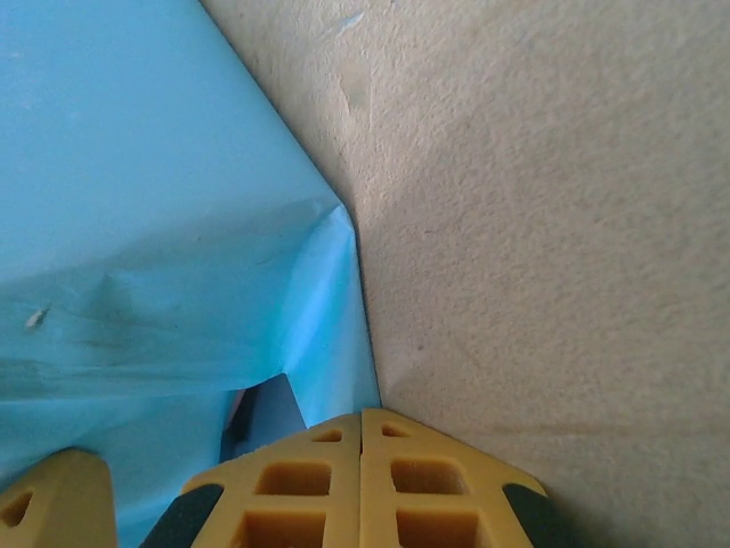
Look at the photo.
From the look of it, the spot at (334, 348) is 89 mm from the camera.
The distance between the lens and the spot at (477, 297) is 62 mm.
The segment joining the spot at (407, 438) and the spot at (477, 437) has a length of 13 mm.
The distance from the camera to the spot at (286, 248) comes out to 79 mm.
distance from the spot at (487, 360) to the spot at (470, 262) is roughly 15 mm
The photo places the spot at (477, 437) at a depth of 71 mm.
